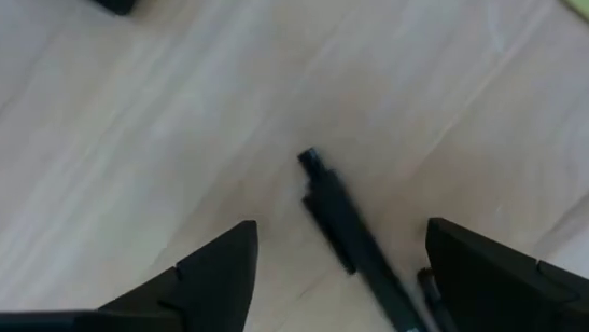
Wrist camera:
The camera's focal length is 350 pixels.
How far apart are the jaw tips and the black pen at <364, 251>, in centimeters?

1.0 centimeters

